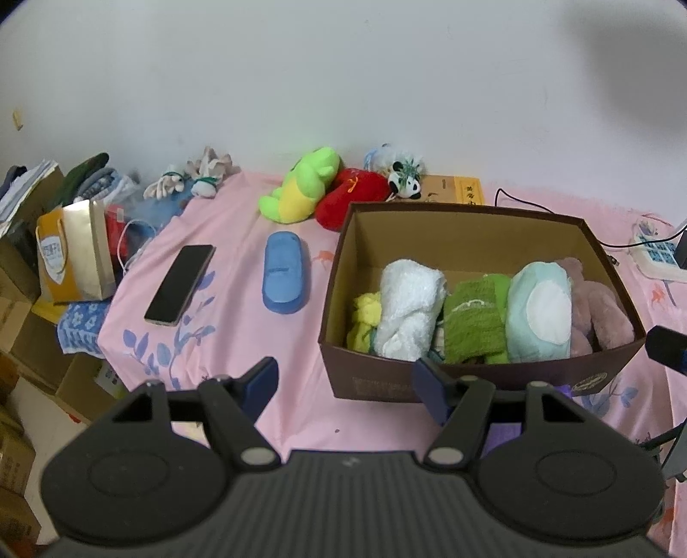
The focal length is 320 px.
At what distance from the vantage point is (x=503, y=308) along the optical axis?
10.45 inches

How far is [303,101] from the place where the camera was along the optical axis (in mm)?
561

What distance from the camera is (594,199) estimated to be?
560 mm

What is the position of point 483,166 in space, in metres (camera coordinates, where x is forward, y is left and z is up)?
(0.589, -0.265, 0.246)

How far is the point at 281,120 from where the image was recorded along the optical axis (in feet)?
1.969

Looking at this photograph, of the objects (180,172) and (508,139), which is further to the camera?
(180,172)

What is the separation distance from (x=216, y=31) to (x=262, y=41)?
114 mm

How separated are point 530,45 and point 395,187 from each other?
386mm

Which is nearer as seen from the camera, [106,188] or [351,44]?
[351,44]

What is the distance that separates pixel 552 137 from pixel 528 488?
0.668 metres

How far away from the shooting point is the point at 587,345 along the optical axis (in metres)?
0.258

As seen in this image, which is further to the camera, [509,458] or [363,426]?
[363,426]

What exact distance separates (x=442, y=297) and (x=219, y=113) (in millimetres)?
635

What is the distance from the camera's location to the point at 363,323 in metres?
0.363

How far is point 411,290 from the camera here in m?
0.287

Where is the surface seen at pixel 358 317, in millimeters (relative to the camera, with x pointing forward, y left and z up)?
(367, -5, -36)

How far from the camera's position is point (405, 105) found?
1.752 feet

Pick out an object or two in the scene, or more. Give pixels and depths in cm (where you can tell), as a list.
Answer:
- white towel (408,313): 28.4 cm
- phone (180,283): 48.1 cm
- green-and-yellow plush (301,189): 52.0 cm
- red plush (352,198)
- small panda (406,180): 55.4 cm
- pink plush (601,313): 25.3 cm
